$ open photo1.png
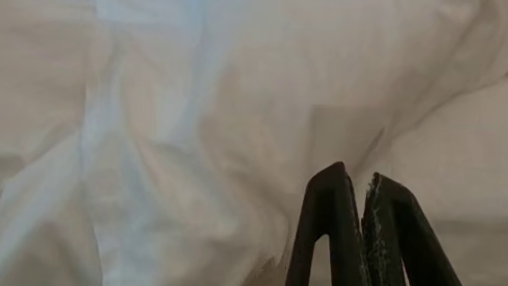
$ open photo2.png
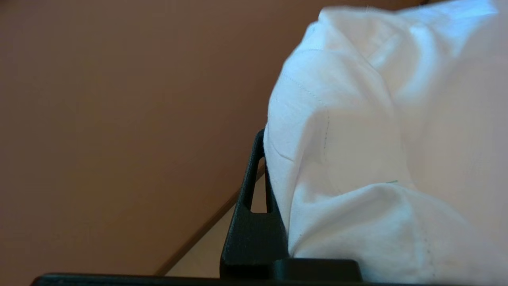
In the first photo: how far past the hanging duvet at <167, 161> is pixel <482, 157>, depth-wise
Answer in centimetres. Just about 7.4 centimetres.
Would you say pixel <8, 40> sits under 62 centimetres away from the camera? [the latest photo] Yes.
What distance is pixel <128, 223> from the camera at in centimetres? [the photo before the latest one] 34.2 centimetres.
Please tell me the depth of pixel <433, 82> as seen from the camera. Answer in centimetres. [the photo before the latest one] The depth is 42.1 centimetres.
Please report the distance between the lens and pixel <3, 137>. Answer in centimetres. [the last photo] Maybe 44.7 centimetres.
